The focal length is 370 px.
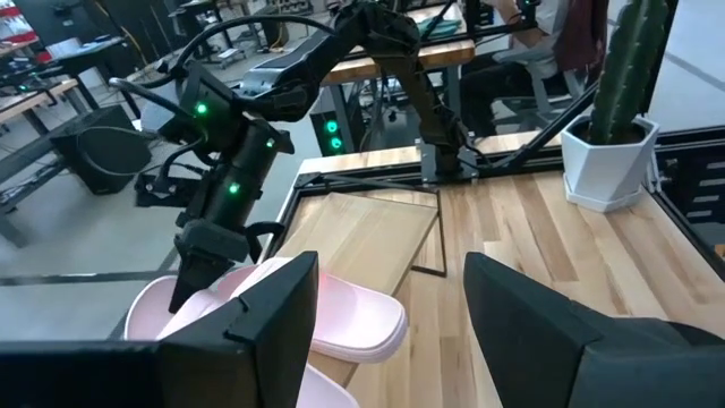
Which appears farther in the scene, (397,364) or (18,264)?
(18,264)

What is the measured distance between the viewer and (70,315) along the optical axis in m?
2.02

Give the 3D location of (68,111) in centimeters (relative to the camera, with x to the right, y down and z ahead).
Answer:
(-262.6, -84.6, 321.9)

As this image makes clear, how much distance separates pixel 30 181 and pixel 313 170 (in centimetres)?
332.4

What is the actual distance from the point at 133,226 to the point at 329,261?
2696mm

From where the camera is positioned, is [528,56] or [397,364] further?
[528,56]

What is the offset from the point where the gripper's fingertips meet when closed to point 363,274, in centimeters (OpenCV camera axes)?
(-1.2, 6.9, 37.0)

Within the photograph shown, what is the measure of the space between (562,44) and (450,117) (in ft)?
4.31

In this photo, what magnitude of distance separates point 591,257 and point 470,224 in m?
0.21

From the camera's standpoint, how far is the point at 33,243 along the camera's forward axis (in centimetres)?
275.8

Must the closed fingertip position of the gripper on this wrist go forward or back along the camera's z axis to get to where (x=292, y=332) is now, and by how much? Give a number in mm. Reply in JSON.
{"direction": "back", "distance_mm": 31}

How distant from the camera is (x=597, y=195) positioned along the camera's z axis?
66.7cm

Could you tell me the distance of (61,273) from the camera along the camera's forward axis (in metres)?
2.36

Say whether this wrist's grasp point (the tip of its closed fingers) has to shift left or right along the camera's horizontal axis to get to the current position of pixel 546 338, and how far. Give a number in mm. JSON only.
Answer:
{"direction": "right", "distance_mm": 24}

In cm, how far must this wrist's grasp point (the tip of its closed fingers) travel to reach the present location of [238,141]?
30.4

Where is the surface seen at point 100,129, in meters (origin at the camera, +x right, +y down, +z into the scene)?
(-2.195, -0.641, 3.015)

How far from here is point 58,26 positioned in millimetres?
3405

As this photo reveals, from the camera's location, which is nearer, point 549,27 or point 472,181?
point 472,181

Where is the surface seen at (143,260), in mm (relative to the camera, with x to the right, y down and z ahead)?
(-1397, 334, 2299)

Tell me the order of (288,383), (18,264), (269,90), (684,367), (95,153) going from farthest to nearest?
(95,153) > (18,264) > (269,90) > (288,383) > (684,367)

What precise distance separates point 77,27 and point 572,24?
4269 mm

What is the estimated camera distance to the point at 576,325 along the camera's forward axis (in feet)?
0.21

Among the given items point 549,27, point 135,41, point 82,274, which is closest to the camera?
point 549,27

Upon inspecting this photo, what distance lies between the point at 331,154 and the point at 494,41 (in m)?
1.21

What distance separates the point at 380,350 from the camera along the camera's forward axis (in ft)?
1.18

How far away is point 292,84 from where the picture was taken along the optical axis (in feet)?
1.24

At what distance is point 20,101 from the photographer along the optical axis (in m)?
2.72
